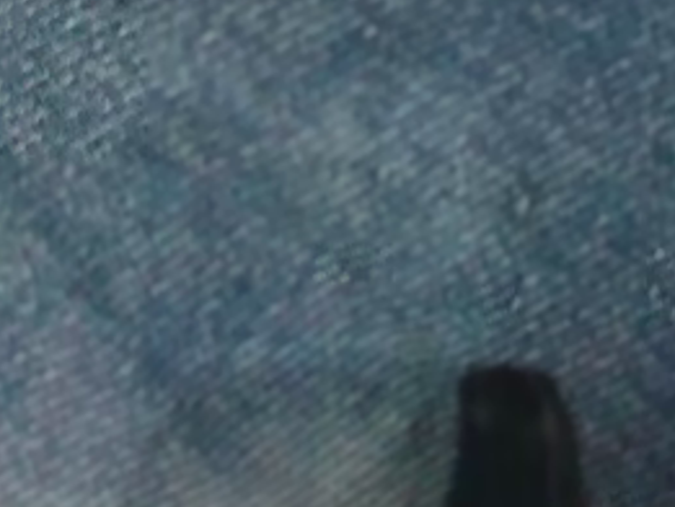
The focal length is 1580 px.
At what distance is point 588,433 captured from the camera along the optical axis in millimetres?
122

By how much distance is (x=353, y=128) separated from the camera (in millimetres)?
117

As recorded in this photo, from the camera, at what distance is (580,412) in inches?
4.78

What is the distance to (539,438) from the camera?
4.46 inches
